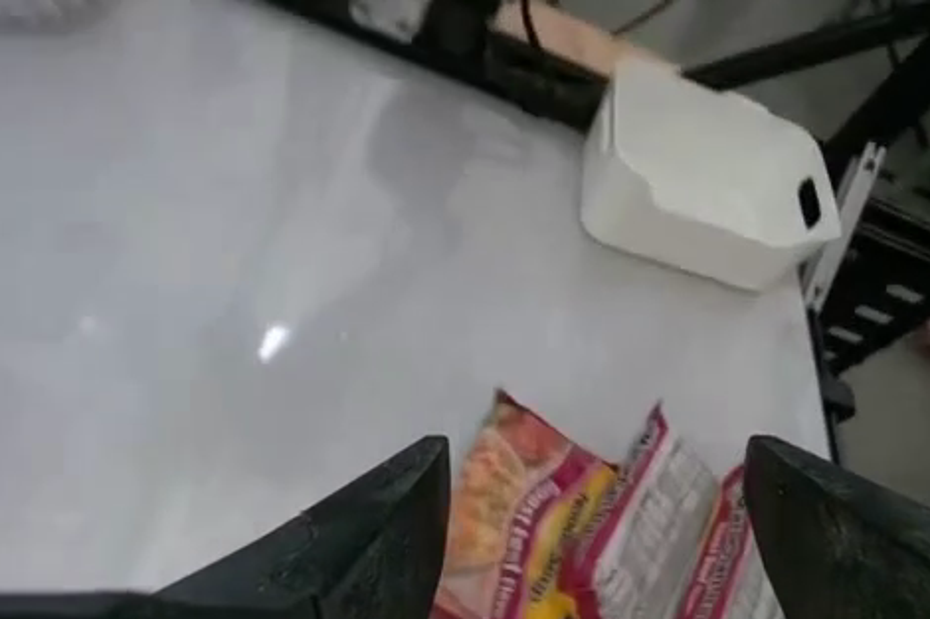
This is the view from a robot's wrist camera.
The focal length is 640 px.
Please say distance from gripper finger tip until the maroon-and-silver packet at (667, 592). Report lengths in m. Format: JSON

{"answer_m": 0.25}

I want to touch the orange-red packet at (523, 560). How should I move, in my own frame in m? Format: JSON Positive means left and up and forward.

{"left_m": 0.02, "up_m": -0.15, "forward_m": 0.17}

